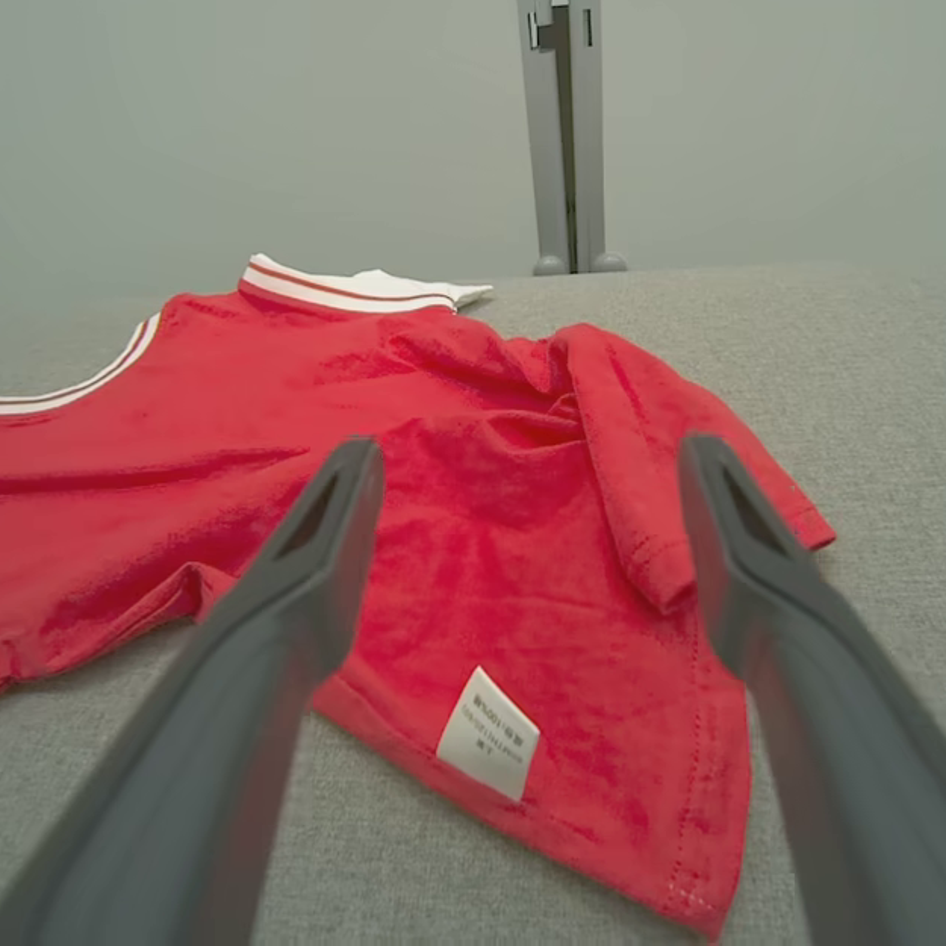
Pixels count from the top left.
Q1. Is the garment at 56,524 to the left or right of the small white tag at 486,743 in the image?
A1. left

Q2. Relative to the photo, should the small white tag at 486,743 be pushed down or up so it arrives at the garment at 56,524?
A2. up

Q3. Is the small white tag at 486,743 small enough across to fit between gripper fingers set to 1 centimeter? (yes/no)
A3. no

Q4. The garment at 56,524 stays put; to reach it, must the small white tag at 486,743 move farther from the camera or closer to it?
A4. farther

